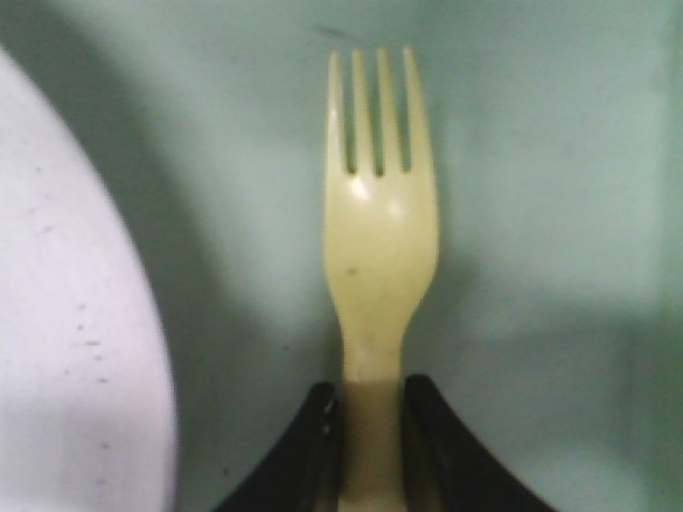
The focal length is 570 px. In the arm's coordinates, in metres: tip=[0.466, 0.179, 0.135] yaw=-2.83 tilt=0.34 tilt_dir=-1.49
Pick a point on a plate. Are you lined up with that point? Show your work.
Plate: at (85, 420)
Going straight down, the gripper lands at: (381, 425)
Offset right in the picture ≈ -0.060 m
Offset up in the picture ≈ 0.003 m
Picture right, in the arm's axes = (cos(yaw), sin(yaw)) = (cos(-2.83), sin(-2.83)) = (-0.952, -0.307)
Picture up, in the arm's axes = (-sin(yaw), cos(yaw)) = (0.307, -0.952)
Move = offset right · picture right + offset up · picture up = -0.060 · (-0.952, -0.307) + 0.003 · (0.307, -0.952) = (0.058, 0.016) m
Target = tip + move = (0.466, 0.179) + (0.058, 0.016) = (0.524, 0.195) m
Length of the move = √(0.058² + 0.016²) = 0.060 m
Lined up (within 0.02 m)? 0.060 ≥ 0.02, so no
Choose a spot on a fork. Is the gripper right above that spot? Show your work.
Fork: at (382, 203)
Going straight down, the gripper lands at: (381, 425)
Offset right in the picture ≈ 0.001 m
Offset up in the picture ≈ 0.045 m
Picture right, in the arm's axes = (cos(yaw), sin(yaw)) = (cos(-2.83), sin(-2.83)) = (-0.952, -0.307)
Picture up, in the arm's axes = (-sin(yaw), cos(yaw)) = (0.307, -0.952)
Move = offset right · picture right + offset up · picture up = 0.001 · (-0.952, -0.307) + 0.045 · (0.307, -0.952) = (0.013, -0.043) m
Target = tip + move = (0.466, 0.179) + (0.013, -0.043) = (0.479, 0.136) m
Length of the move = √(0.013² + (-0.043)²) = 0.045 m
Lined up (within 0.02 m)? 0.045 ≥ 0.02, so no
